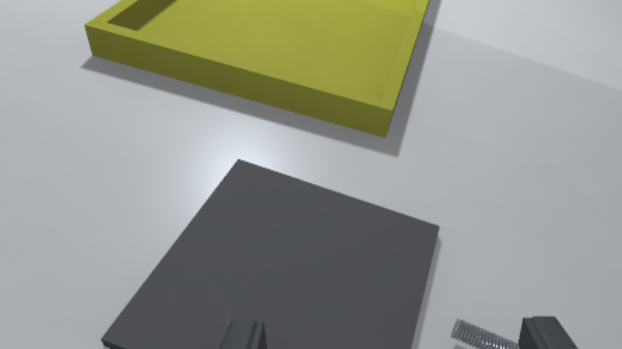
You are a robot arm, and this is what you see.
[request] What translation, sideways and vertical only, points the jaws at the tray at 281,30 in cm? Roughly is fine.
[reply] 6cm to the left, then 7cm up
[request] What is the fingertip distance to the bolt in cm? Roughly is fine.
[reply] Around 4cm
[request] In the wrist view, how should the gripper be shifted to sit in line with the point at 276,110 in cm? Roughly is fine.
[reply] 5cm to the left, then 4cm up
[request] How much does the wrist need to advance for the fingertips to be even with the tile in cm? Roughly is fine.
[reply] Around 3cm
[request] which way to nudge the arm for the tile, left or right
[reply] Left
